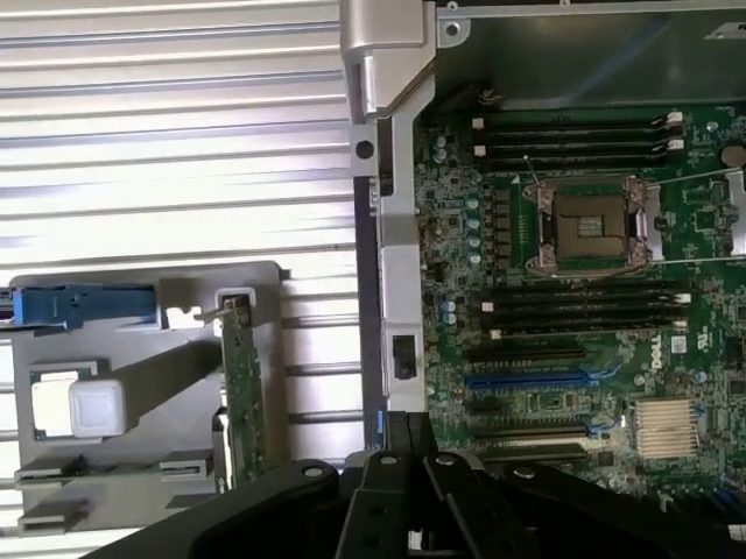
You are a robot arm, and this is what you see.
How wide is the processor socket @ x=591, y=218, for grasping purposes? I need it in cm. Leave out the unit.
8
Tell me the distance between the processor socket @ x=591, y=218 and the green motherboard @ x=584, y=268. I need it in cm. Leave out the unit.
4
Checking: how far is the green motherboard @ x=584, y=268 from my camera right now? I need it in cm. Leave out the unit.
35
